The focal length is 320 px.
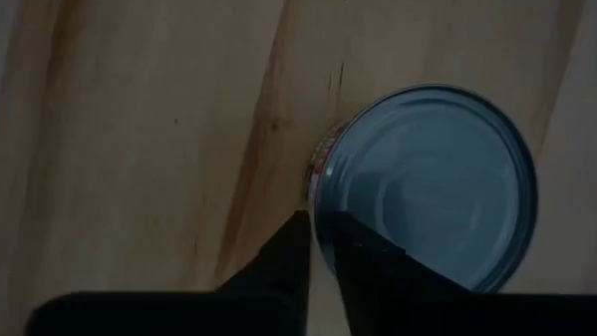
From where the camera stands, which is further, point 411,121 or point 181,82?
point 181,82

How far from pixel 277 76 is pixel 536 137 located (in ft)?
0.42

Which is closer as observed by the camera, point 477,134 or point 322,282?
point 477,134

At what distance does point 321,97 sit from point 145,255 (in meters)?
0.10

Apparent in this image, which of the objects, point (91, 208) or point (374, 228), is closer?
point (374, 228)

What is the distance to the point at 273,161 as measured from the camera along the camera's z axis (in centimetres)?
13.5

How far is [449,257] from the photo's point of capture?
0.11 m

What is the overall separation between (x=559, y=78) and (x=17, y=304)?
25.5 centimetres

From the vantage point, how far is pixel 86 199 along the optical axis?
0.405 feet

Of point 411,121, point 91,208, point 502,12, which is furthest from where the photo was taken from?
point 502,12

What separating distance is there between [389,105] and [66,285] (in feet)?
0.46

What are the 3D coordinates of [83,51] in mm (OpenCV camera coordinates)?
(-80, -44, 120)

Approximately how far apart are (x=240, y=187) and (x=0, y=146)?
0.09m

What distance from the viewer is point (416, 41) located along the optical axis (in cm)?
14.2

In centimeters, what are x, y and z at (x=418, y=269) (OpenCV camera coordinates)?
(2.5, 2.1, 6.7)

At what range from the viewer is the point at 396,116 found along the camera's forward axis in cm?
10.1

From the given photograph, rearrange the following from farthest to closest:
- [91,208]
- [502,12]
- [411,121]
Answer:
[502,12] > [91,208] > [411,121]

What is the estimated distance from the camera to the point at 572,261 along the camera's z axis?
165 mm

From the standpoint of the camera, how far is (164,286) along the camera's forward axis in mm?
131

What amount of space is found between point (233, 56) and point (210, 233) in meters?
0.07

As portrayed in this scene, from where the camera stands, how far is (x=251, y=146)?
5.23 inches

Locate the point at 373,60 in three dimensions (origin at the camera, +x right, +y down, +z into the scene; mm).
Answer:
(32, -46, 139)

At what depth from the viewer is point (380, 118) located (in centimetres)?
10.1
